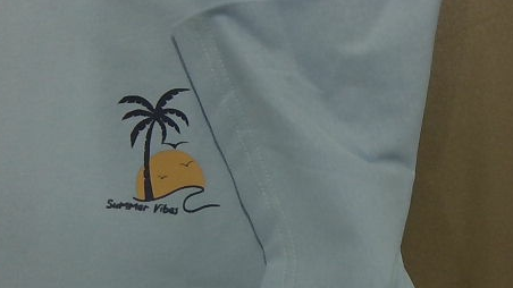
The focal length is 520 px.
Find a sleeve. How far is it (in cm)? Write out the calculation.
Location: (310, 76)
Edges: (199, 95), (419, 130)
Span in pixels = √((419 − 199)² + (130 − 95)²) = 223 px
Actual span ≈ 12.0 cm
Distance from the camera = focal length × actual span / span in pixels = 520 × 12.0 / 223 = 28.0 cm
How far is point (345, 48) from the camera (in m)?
0.286
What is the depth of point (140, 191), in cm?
28.2
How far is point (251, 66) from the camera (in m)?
0.286
